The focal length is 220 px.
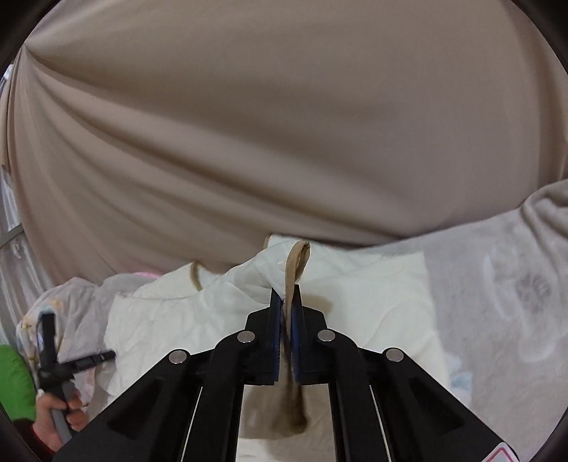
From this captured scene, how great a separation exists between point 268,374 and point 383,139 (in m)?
0.24

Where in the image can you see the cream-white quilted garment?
(220, 313)

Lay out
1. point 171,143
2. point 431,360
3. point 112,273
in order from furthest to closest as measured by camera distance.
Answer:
point 112,273 > point 171,143 > point 431,360

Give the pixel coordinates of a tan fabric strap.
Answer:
(295, 269)

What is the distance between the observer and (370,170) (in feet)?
0.77

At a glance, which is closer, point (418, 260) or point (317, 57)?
point (317, 57)

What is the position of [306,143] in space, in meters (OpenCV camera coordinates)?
(0.022, -0.103, 0.220)

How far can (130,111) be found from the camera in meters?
0.19

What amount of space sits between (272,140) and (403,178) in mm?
163

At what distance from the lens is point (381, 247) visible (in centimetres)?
30.0

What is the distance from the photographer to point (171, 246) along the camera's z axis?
344 millimetres

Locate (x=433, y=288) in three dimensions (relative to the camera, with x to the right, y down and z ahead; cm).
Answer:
(18.1, 6.1, 22.0)

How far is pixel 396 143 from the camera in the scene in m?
0.21

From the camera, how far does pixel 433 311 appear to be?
0.20m

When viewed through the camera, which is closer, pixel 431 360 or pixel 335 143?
pixel 431 360

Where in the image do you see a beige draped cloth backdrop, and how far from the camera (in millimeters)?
[248, 124], 209 millimeters

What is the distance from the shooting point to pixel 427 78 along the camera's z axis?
0.15 meters

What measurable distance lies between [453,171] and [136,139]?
421 millimetres

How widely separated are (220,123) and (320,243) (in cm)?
20.8

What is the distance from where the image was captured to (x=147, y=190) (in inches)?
10.56
